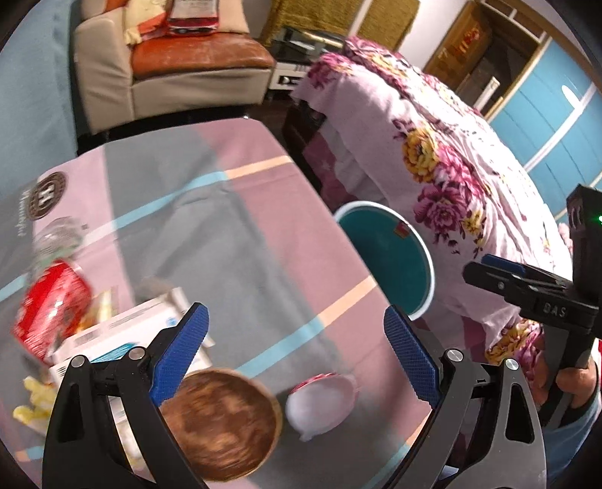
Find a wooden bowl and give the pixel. [222, 422]
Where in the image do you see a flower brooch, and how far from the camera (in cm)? There isn't a flower brooch in this view.
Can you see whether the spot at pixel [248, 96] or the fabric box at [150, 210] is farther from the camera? I can't spot any fabric box.
